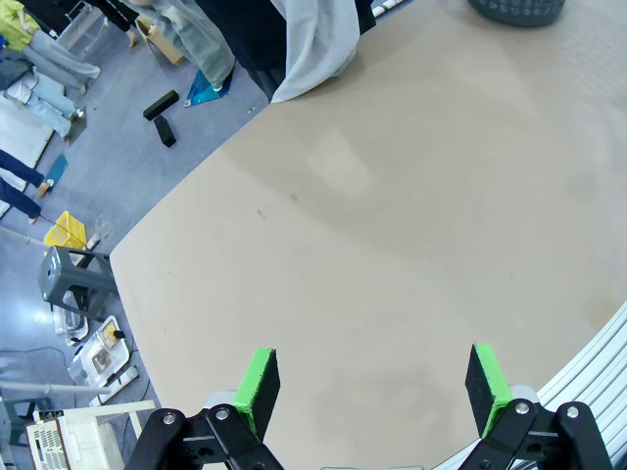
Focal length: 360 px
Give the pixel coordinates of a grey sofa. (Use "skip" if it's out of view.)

skip

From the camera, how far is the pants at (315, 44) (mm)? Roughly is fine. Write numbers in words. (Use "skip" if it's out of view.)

four hundred eighty-three millimetres

